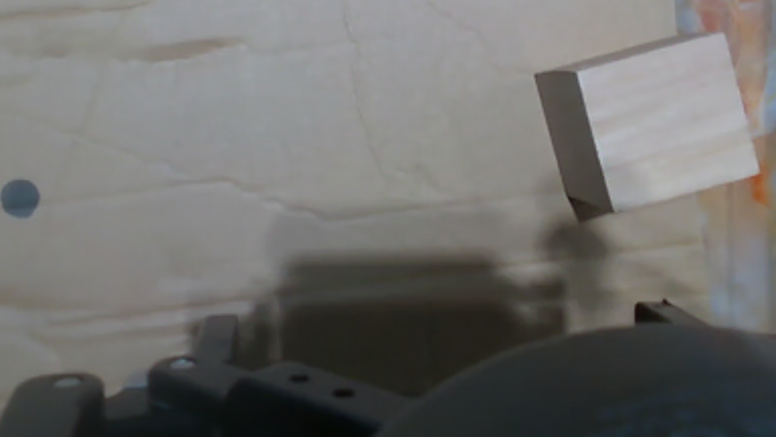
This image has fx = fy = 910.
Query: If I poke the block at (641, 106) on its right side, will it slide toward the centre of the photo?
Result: Yes
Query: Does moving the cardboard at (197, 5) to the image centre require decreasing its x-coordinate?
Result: No
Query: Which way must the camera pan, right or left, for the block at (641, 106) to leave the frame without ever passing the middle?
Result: Left
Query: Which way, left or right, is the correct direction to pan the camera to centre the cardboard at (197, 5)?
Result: Left
